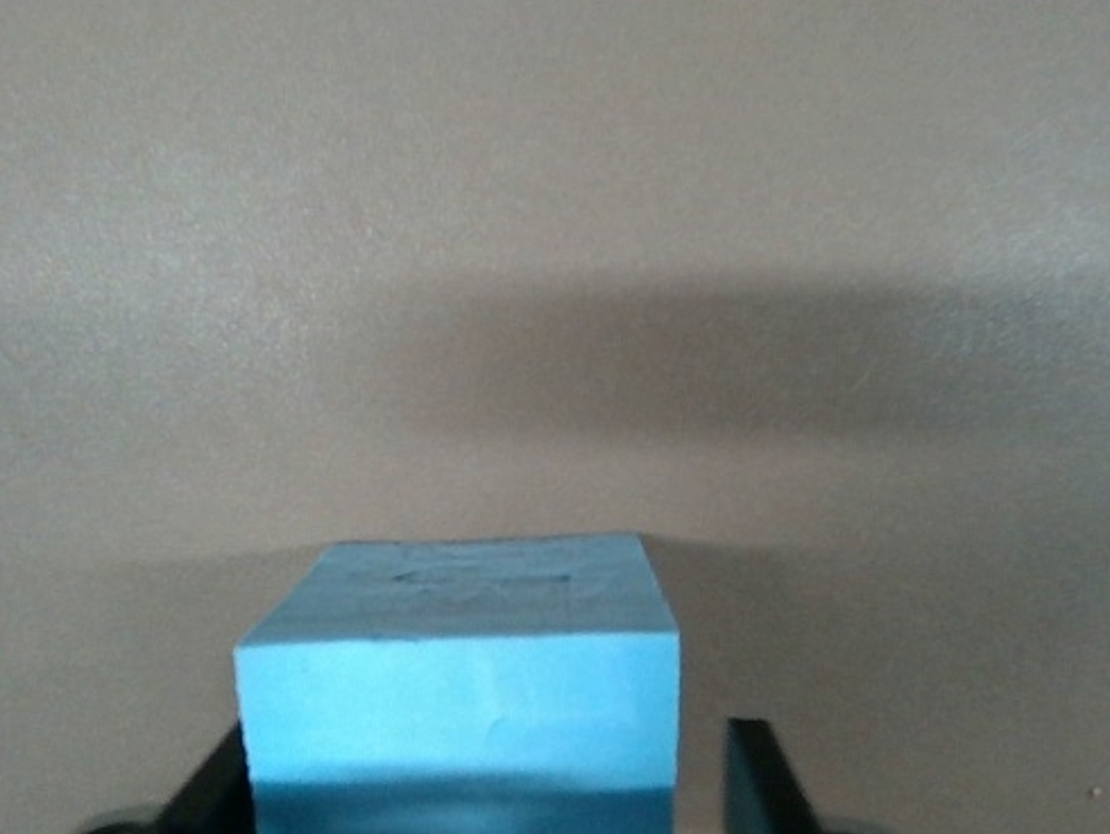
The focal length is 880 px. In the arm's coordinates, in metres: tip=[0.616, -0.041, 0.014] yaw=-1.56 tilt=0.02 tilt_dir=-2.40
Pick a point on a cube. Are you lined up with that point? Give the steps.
Cube: pixel (458, 783)
Where the gripper would land: (506, 781)
Error right in the picture ≈ -0.003 m
Error up in the picture ≈ 0.023 m
Picture right, in the arm's axes = (cos(yaw), sin(yaw)) = (cos(-1.56), sin(-1.56)) = (0.011, -1.000)
Picture up, in the arm's axes = (-sin(yaw), cos(yaw)) = (1.000, 0.011)
Move = error right × picture right + error up × picture up = -0.003 × (0.011, -1.000) + 0.023 × (1.000, 0.011) = (0.023, 0.003) m
Goal = tip + move = (0.616, -0.041) + (0.023, 0.003) = (0.639, -0.038) m
Distance to move = √(0.023² + 0.003²) = 0.023 m
Lined up (within 0.02 m)? 0.023 ≥ 0.02, so no
